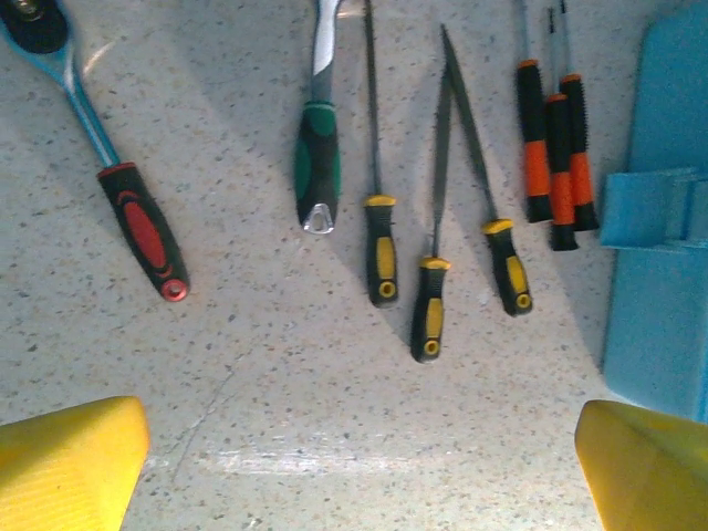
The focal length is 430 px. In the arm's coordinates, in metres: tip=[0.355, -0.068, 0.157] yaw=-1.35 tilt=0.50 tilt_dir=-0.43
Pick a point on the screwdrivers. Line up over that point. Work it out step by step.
Screwdrivers: pixel (382, 249)
Where the gripper would land: (276, 307)
Error right in the picture ≈ 0.054 m
Error up in the picture ≈ 0.031 m
Picture right, in the arm's axes = (cos(yaw), sin(yaw)) = (cos(-1.35), sin(-1.35)) = (0.219, -0.976)
Picture up, in the arm's axes = (-sin(yaw), cos(yaw)) = (0.976, 0.219)
Move = error right × picture right + error up × picture up = 0.054 × (0.219, -0.976) + 0.031 × (0.976, 0.219) = (0.042, -0.046) m
Goal = tip + move = (0.355, -0.068) + (0.042, -0.046) = (0.397, -0.114) m
Length of the move = √(0.042² + (-0.046)²) = 0.062 m
Lined up to begin with (within 0.02 m)? 0.062 ≥ 0.02, so no
